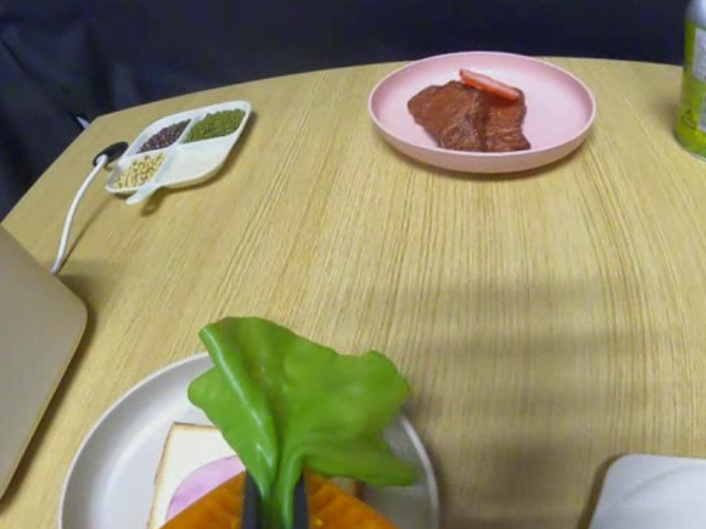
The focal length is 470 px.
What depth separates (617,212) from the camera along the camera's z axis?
0.971 feet

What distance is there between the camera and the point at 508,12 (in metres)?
0.505

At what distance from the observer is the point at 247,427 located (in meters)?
0.143

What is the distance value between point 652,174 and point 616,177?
1.33 inches

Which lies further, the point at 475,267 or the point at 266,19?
the point at 266,19

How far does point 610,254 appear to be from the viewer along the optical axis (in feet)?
0.904

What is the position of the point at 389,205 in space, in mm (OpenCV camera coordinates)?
(29, -52, 359)

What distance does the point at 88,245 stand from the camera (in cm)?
42.8

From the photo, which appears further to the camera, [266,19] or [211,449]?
[266,19]

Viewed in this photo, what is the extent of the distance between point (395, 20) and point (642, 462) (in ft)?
2.069

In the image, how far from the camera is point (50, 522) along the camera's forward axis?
21.7cm

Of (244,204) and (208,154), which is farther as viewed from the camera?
(208,154)

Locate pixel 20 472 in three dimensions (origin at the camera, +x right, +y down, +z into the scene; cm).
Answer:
(-23.5, 17.4, 24.7)

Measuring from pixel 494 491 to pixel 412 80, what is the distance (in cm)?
43.0

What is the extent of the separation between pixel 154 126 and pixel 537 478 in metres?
0.593

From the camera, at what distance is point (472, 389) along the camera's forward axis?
242 mm

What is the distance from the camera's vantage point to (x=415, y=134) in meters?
0.408

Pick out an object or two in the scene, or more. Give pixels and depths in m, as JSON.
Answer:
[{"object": "leafy greens", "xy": [300, 403], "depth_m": 0.158}, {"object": "round white plate", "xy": [106, 468], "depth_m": 0.219}, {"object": "wooden table", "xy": [523, 281], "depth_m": 0.281}, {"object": "pink plate", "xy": [551, 126], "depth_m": 0.368}]
